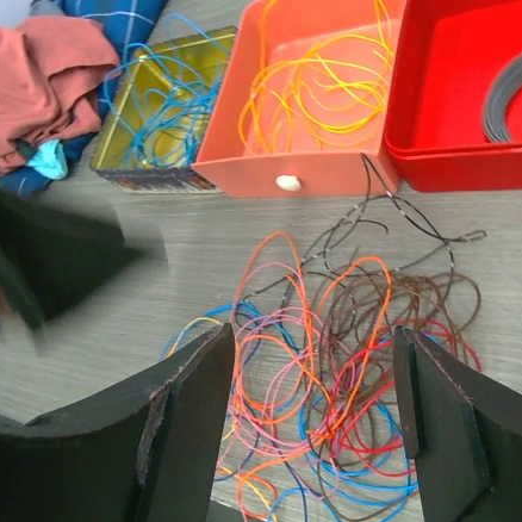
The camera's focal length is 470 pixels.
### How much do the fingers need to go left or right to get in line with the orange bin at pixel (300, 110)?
2.1cm to the left.

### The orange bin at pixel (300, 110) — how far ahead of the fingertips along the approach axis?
36.5cm.

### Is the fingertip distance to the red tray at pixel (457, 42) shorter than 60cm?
Yes.

